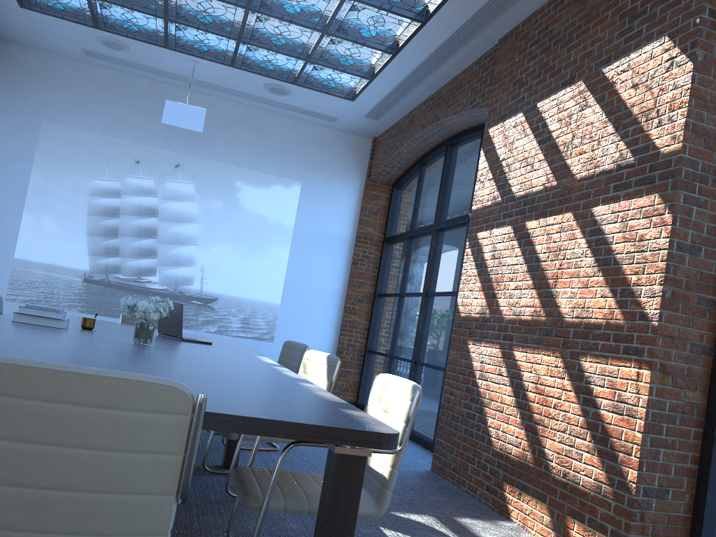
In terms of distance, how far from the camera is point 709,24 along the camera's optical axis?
3421 mm

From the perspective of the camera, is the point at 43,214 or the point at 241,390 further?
the point at 43,214

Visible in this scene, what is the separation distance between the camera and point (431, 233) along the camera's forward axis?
7.75 meters

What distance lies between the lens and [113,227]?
822cm

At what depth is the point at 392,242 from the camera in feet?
29.8

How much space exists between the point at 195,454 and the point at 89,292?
7416 millimetres

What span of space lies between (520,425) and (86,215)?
6.35 meters

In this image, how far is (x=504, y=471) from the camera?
4.41 m

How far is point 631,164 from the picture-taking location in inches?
147

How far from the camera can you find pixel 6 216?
25.8ft

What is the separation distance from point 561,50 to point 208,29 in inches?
149

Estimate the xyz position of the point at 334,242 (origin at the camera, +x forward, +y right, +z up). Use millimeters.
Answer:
(9120, -345, 740)

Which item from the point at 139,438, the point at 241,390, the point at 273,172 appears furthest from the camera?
the point at 273,172

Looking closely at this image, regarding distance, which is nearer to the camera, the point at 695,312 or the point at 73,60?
the point at 695,312

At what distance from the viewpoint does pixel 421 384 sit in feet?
23.6

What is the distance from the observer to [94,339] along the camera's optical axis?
350 cm

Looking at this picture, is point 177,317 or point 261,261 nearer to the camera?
point 177,317

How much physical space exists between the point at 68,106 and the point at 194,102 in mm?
1609

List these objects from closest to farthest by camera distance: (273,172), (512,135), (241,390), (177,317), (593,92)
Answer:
1. (241,390)
2. (593,92)
3. (177,317)
4. (512,135)
5. (273,172)

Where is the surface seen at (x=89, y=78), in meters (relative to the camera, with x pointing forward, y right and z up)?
(8.16, -3.53, 2.83)

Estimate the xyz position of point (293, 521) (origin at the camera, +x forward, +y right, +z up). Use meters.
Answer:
(3.44, -0.36, -1.27)

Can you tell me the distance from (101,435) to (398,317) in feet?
23.0

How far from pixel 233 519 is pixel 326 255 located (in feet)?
21.0
